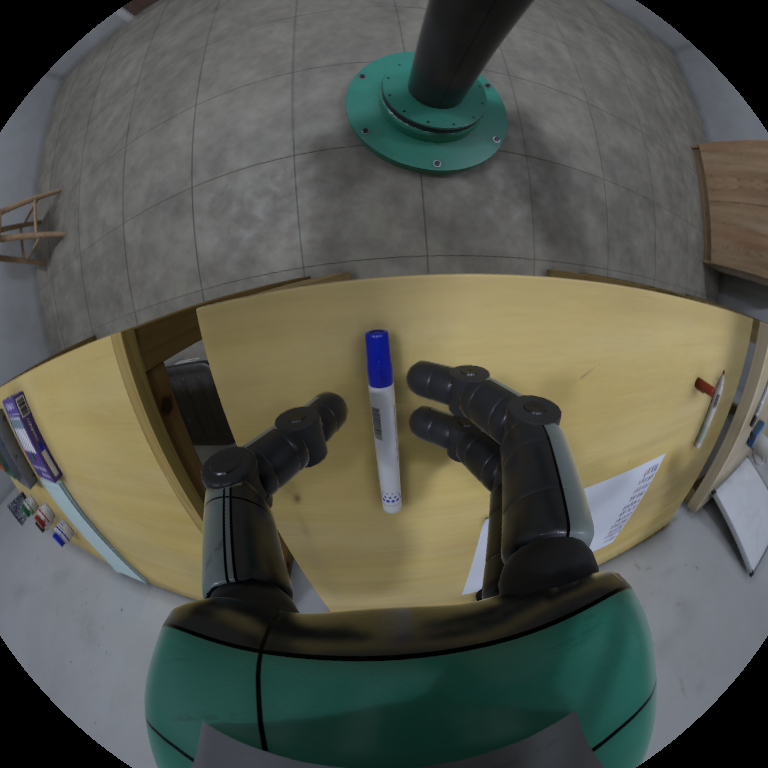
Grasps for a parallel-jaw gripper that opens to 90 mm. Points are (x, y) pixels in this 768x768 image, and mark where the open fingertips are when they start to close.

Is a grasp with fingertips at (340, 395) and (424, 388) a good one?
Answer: Yes

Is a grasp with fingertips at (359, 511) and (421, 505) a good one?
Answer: No

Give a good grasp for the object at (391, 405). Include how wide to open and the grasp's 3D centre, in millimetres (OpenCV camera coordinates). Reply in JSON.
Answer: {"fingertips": [[358, 435], [412, 430]], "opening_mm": 36, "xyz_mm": [1, 33, 182]}

